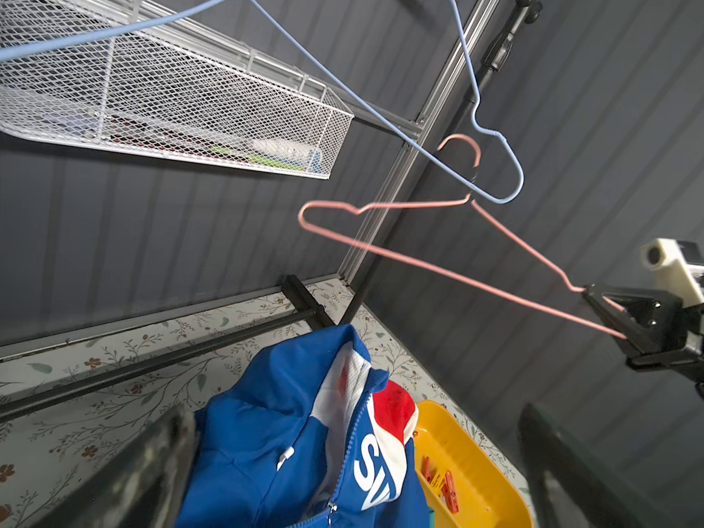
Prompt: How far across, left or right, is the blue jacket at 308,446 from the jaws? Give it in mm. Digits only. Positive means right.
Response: -41

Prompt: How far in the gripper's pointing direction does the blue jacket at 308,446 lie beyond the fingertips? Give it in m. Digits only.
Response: 0.130

